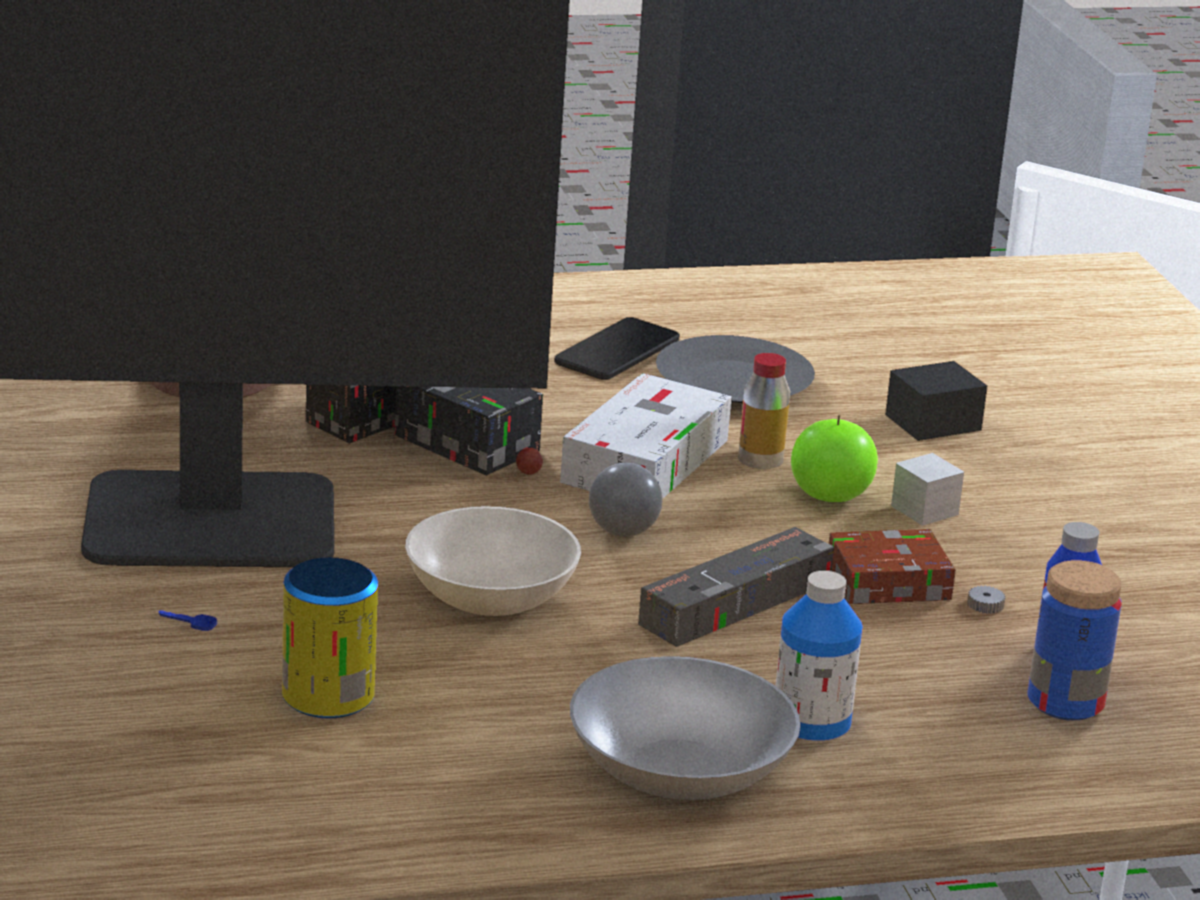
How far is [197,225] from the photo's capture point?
2.410 m

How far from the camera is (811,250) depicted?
3.957 metres

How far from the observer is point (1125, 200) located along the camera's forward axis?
3.750 metres

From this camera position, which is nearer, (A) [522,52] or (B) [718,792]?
(B) [718,792]

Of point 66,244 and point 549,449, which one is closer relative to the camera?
point 66,244

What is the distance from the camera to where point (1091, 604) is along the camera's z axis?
227.1 centimetres

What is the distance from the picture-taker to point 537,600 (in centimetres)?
239.1

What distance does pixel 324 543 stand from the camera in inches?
98.31

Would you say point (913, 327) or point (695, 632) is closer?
point (695, 632)

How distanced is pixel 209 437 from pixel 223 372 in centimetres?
7.0

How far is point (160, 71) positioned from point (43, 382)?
1.744ft

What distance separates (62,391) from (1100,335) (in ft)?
3.611

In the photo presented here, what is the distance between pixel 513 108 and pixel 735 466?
1.588 feet

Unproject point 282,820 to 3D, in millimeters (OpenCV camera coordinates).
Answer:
(-237, 277, 2121)

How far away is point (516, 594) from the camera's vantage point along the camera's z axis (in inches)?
93.30

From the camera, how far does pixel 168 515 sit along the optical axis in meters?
2.526

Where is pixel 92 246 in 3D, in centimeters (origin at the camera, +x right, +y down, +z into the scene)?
(-43.1, -17.3, 241.0)
